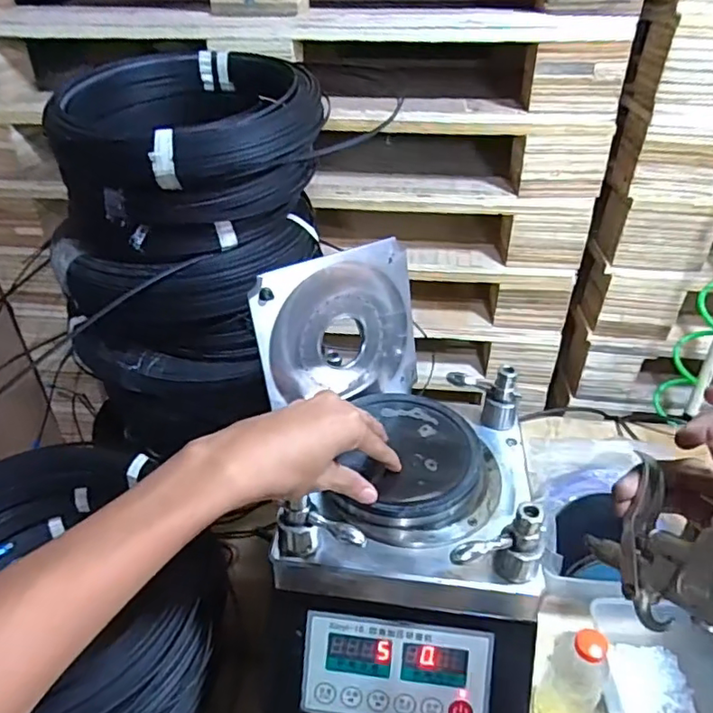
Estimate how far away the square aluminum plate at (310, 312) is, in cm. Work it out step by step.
Edge pixels: (253, 327), (411, 308)
Actual size ≈ 15.4 cm
Size in pixels = √((411 − 253)² + (327 − 308)²) = 159 px
Focal length ≈ 570 px
Depth = focal length × actual size ÷ size in pixels = 570 × 15.4 ÷ 159 = 55.2 cm
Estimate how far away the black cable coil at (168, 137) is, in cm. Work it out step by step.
Edge pixels: (42, 125), (326, 115)
Actual size ≈ 34.3 cm
Size in pixels = √((326 − 42)² + (125 − 115)²) = 284 px
Depth = focal length × actual size ÷ size in pixels = 570 × 34.3 ÷ 284 = 68.8 cm
